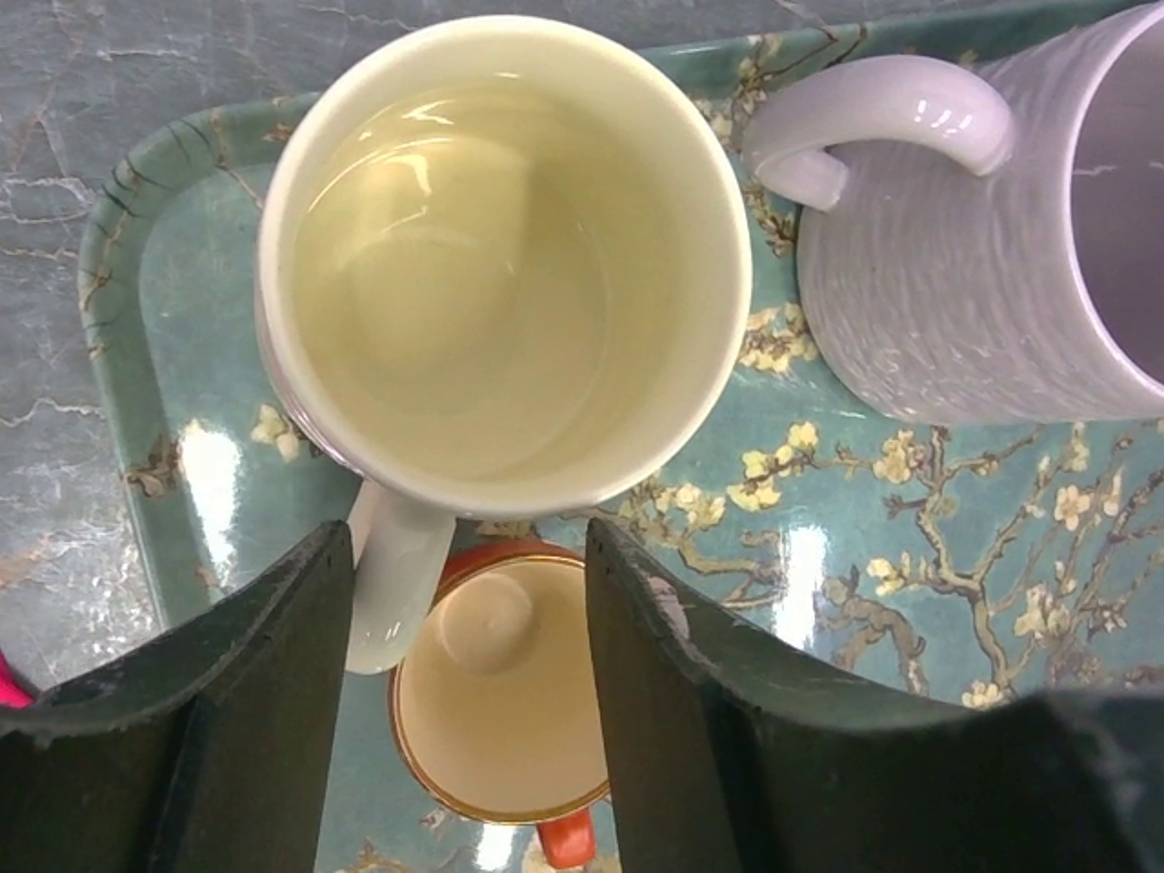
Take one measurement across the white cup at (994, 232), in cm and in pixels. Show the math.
Actual size ~ 9.0 cm
Edges: (988, 63), (1001, 421)
Size in the image = sqrt((1001 - 988)**2 + (421 - 63)**2) = 358 px
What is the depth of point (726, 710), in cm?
6.6
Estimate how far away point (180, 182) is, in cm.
20.4
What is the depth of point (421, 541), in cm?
16.0
